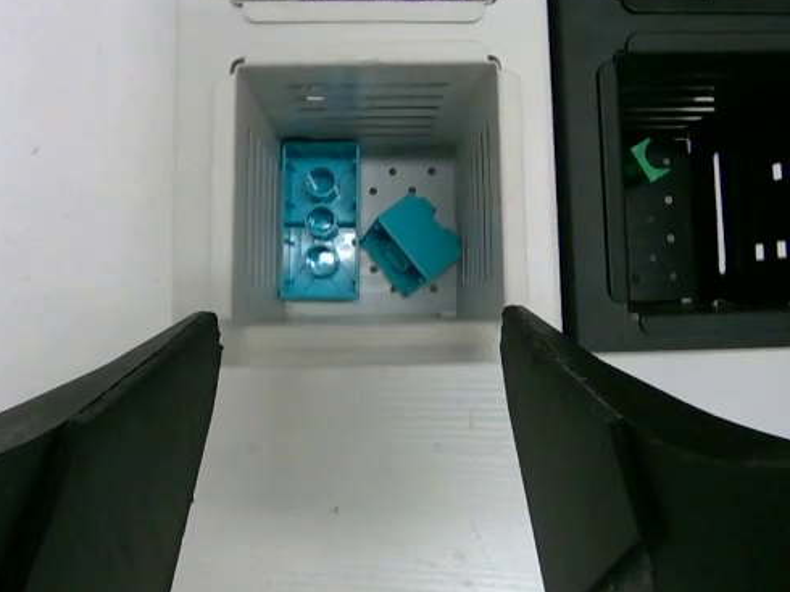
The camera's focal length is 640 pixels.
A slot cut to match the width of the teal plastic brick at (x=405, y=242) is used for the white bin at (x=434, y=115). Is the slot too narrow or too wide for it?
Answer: too narrow
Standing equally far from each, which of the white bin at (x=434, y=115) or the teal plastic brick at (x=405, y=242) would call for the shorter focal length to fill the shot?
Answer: the white bin
